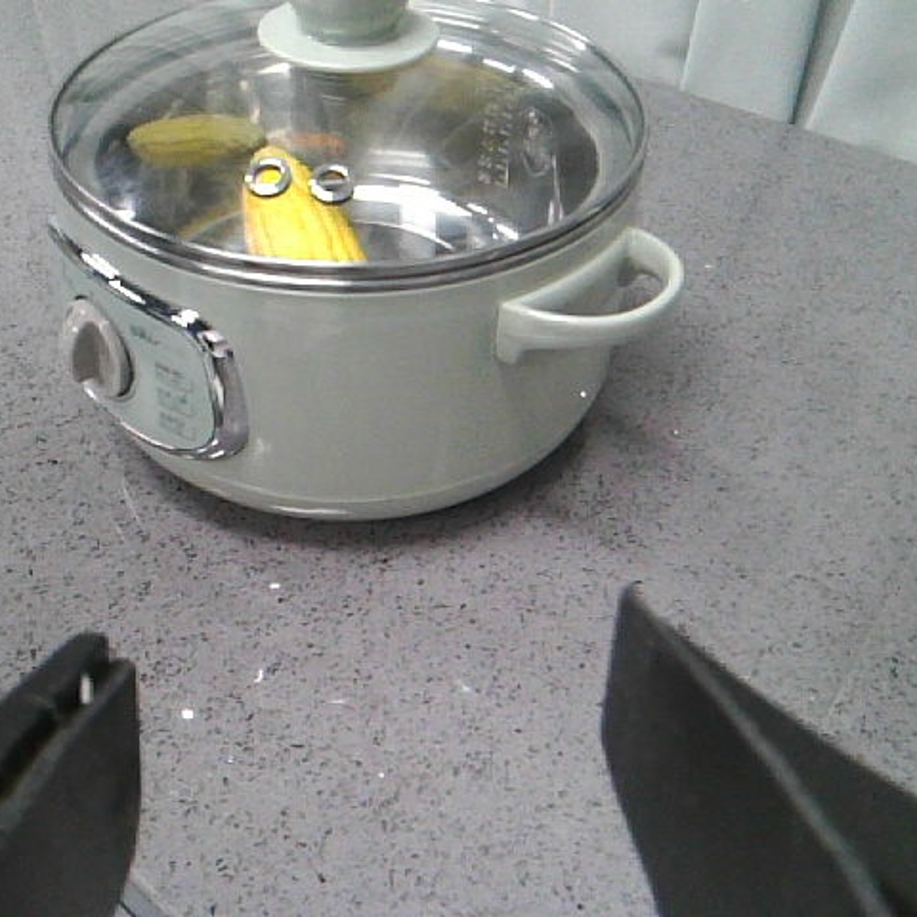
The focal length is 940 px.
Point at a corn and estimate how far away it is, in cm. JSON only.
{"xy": [155, 144], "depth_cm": 41.4}
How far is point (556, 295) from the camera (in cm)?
32.4
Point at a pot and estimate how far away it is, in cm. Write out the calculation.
Location: (384, 381)
Edge pixels: (64, 261), (677, 256)
Span in the image = sqrt((677 - 64)^2 + (261 - 256)^2) = 613 px
Real span ≈ 22.3 cm
Distance from the camera = focal length * real span / span in the image = 940 * 22.3 / 613 = 34.2 cm
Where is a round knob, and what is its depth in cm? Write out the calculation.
Location: (96, 358)
Edge pixels: (74, 302), (112, 398)
Span in the image = sqrt((112 - 74)^2 + (398 - 302)^2) = 103 px
Real span ≈ 3.9 cm
Distance from the camera = focal length * real span / span in the image = 940 * 3.9 / 103 = 35.6 cm
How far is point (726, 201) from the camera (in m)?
0.595
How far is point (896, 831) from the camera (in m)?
0.069
